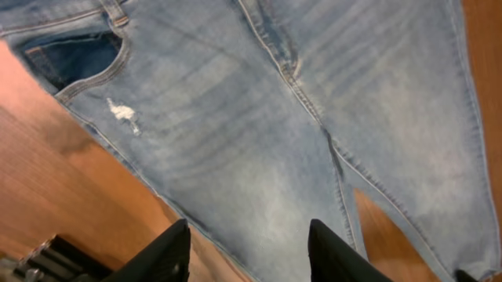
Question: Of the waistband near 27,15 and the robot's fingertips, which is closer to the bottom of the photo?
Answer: The robot's fingertips

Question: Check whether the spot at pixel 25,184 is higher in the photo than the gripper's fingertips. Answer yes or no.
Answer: Yes

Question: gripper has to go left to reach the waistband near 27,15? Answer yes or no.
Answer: Yes

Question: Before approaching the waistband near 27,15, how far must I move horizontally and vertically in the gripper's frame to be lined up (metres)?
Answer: left by 0.193, up by 0.074

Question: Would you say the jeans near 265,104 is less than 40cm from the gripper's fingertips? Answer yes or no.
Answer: Yes

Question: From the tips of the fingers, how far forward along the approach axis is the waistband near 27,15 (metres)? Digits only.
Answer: 0.172

